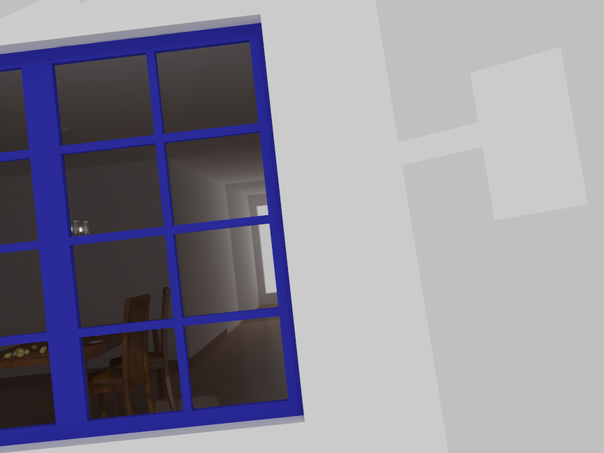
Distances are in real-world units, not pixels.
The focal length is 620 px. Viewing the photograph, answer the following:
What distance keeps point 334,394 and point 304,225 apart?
0.59 metres

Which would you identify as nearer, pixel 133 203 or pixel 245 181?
pixel 133 203

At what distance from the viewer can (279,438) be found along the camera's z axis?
215 cm

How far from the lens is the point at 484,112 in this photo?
213 cm

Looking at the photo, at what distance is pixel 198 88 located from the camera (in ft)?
14.6

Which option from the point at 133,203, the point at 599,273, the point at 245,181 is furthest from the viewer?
the point at 245,181

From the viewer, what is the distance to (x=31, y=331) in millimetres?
7525

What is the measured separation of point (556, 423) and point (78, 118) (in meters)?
4.20

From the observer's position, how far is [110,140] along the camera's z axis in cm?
229

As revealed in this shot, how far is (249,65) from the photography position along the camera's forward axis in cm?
401

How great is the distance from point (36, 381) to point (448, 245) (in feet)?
22.2

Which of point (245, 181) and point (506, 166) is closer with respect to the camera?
point (506, 166)

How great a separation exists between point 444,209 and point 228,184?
30.6 feet

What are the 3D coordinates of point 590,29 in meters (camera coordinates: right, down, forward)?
(1.00, -0.68, 2.12)

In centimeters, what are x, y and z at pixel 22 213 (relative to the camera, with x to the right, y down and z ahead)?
(-337, -16, 755)

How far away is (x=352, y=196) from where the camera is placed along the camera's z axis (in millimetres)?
2150

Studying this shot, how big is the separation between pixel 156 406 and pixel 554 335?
4.31m

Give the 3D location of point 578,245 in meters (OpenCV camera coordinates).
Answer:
(0.95, 0.06, 2.10)

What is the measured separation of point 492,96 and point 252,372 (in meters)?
5.06

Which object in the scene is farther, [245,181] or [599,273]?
[245,181]

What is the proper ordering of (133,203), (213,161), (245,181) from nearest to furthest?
(133,203) < (213,161) < (245,181)

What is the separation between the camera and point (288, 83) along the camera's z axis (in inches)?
85.4

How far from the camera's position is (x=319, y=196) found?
2.16 metres
